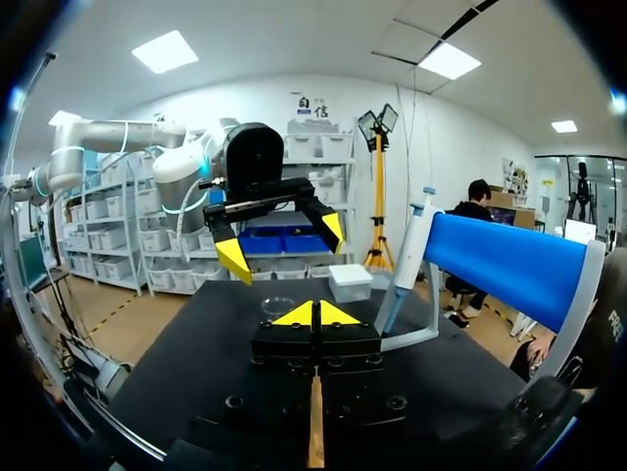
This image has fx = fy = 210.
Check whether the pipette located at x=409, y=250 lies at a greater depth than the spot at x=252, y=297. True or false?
false
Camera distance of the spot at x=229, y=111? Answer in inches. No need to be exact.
81 inches
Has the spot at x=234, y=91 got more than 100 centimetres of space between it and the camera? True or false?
true
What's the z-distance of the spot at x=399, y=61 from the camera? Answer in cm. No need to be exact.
165 centimetres
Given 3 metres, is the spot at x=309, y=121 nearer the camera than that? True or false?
true
